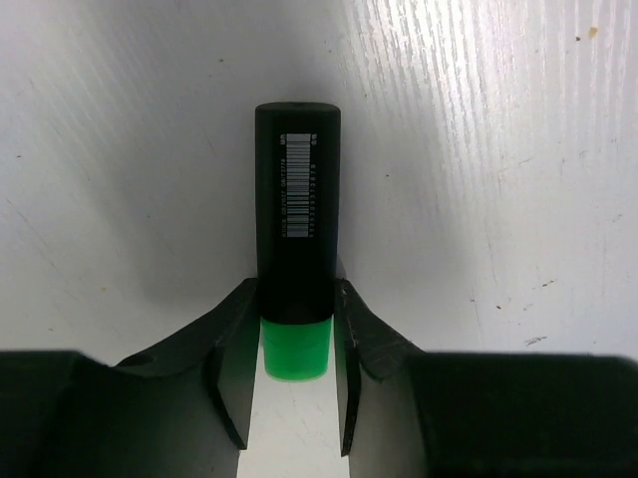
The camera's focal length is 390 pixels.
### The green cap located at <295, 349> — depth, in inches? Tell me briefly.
The distance from the camera to the green cap located at <295, 349> is 5.6 inches.

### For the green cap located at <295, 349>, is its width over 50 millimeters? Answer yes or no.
no

